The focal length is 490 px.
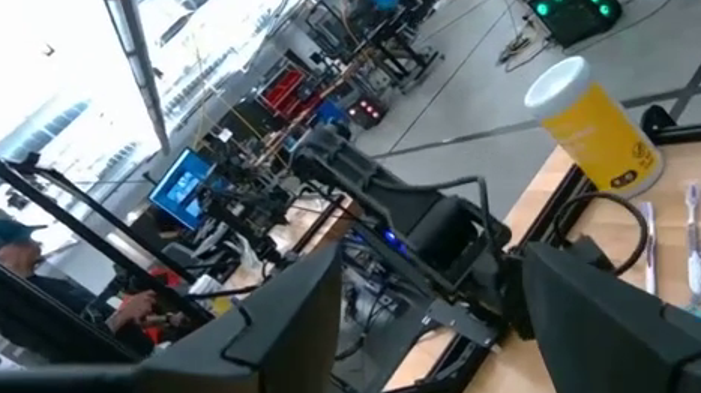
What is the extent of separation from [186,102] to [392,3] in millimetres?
2486

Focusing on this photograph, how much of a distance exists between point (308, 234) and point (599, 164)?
148.2cm

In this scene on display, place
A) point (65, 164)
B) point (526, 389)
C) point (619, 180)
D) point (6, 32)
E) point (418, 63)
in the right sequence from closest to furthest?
1. point (526, 389)
2. point (619, 180)
3. point (6, 32)
4. point (65, 164)
5. point (418, 63)

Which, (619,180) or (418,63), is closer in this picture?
(619,180)

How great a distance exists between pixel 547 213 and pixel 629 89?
2.16 m

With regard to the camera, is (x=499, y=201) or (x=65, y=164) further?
(x=65, y=164)

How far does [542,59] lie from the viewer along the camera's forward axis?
3.72 meters

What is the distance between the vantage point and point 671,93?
2.20 m

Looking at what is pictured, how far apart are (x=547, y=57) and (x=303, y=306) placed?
4.10 meters

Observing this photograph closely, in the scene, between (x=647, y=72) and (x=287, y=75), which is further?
(x=287, y=75)

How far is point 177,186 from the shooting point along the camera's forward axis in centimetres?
333.2

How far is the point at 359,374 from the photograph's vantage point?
2.23m

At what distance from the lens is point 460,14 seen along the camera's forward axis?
5.57 metres

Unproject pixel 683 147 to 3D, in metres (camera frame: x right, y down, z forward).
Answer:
(0.503, -0.073, 0.688)

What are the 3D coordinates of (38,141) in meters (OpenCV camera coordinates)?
(-2.905, -0.519, 4.781)

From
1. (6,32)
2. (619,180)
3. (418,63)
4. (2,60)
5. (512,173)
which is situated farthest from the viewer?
(418,63)

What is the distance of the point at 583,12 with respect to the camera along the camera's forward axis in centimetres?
323.8

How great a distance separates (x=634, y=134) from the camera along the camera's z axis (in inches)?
26.53

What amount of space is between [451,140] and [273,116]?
7.245 feet

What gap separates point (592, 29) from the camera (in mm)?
3279

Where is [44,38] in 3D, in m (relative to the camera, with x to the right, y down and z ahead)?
(-2.388, -1.247, 3.972)

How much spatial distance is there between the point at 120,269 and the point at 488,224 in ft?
5.68

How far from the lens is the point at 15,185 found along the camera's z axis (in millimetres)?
1760
